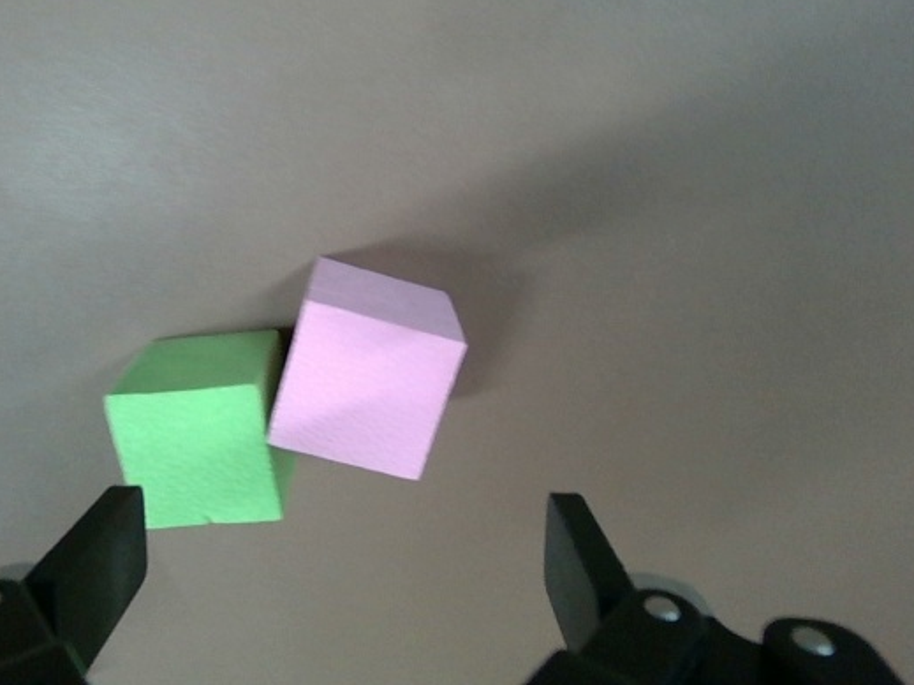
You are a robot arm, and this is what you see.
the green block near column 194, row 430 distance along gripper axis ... 9.7 cm
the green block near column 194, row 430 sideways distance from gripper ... left by 6.5 cm
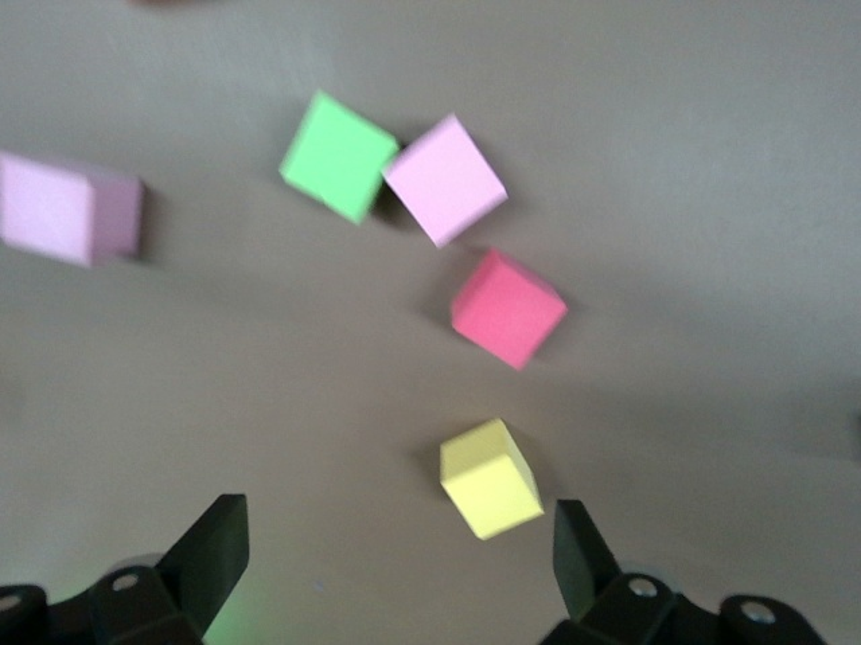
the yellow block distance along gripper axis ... 24.7 cm
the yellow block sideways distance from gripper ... right by 5.5 cm
